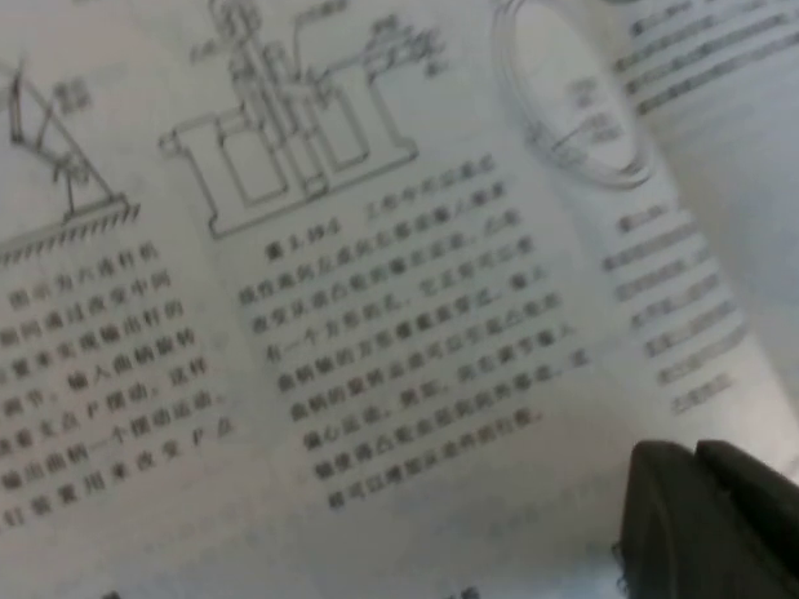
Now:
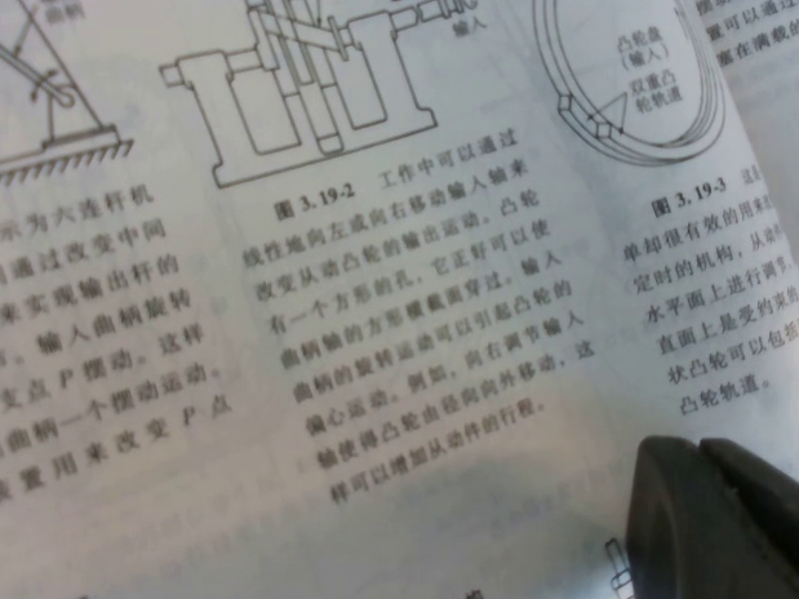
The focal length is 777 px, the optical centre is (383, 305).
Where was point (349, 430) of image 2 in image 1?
[344, 444]
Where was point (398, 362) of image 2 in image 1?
[389, 380]
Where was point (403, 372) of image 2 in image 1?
[395, 389]
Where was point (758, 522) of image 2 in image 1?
on the gripper
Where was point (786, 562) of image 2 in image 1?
on the gripper
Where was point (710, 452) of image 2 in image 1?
on the gripper
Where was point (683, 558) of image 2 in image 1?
on the gripper
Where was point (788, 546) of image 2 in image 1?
on the gripper
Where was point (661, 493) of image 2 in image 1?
on the gripper
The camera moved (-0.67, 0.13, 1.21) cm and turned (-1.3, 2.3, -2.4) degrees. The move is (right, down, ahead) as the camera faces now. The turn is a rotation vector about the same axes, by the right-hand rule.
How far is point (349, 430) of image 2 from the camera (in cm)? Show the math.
Match in image 1: (344, 444)
Lens distortion: small
With the camera's turn undone = (344, 444) rotated by (1.3, -2.3, 2.4) degrees = (307, 424)
Parallax in x = 307 - 349 = -42 px
Pixels from centre = 307 - 383 = -76 px
Depth = (focal length * move right - pixels from centre * move ahead) / parallax = (777 * (-0.67) - (-76) * 1.21) / (-42) = (-520.59 - (-91.96)) / (-42) = -428.63 / (-42) = 10.2 cm
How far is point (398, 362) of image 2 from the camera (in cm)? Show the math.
Match in image 1: (389, 380)
Lens distortion: small
With the camera's turn undone = (389, 380) rotated by (1.3, -2.3, 2.4) degrees = (355, 362)
Parallax in x = 355 - 398 = -43 px
Pixels from centre = 355 - 383 = -28 px
Depth = (focal length * move right - pixels from centre * move ahead) / parallax = (777 * (-0.67) - (-28) * 1.21) / (-43) = (-520.59 - (-33.88)) / (-43) = -486.71 / (-43) = 11.3 cm
